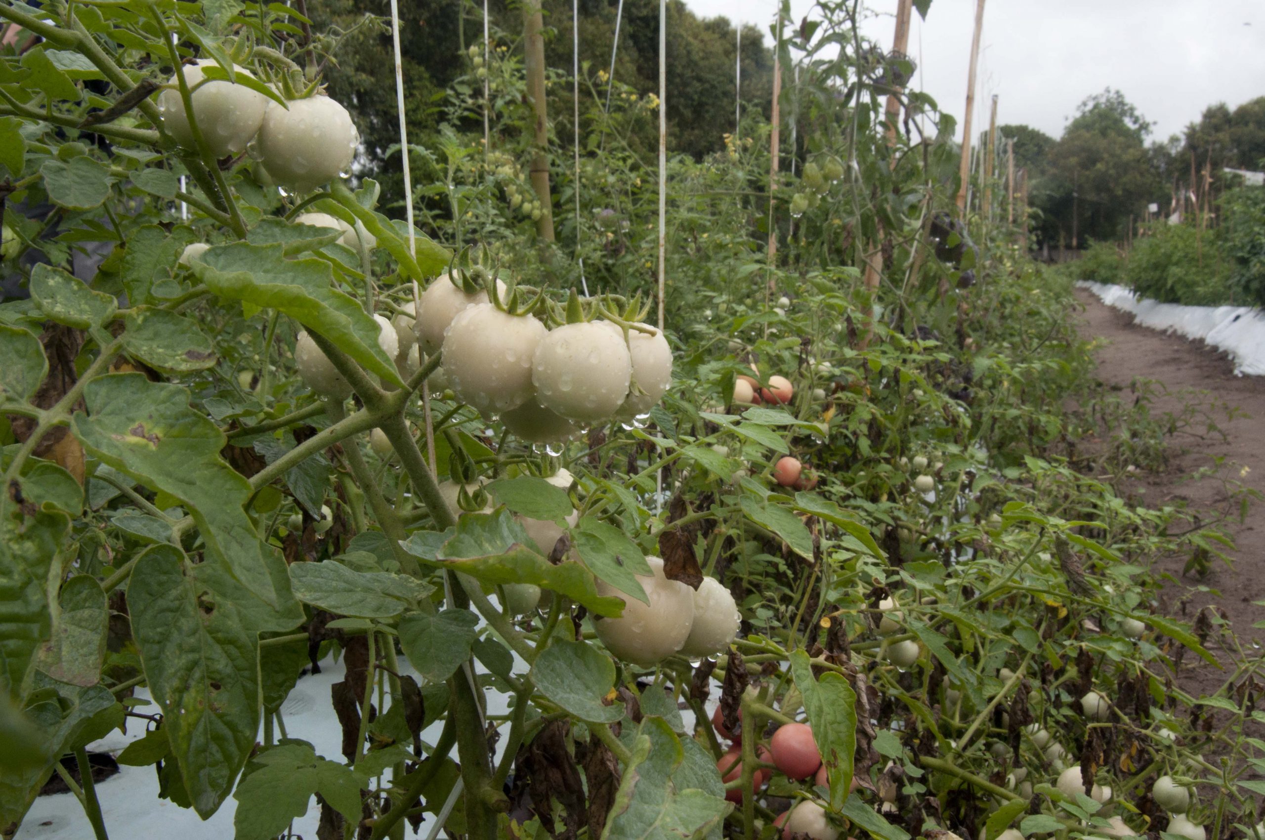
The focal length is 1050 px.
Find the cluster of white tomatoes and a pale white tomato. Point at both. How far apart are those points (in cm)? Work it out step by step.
Cluster of white tomatoes: pixel (262, 125), depth: about 57.6 cm
Pale white tomato: pixel (649, 620), depth: about 58.8 cm
Offset in the image plane: about 34.6 cm
Depth offset = 58.8 - 57.6 = 1.2 cm
Straight-line distance = sqrt(offset in the image plane^2 + depth offset^2) = sqrt(34.6^2 + 1.2^2) = 34.6 cm
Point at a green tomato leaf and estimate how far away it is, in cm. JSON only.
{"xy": [196, 672], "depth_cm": 47.5}
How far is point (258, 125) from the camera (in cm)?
56.8
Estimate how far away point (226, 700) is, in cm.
47.8
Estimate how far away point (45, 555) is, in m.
0.393
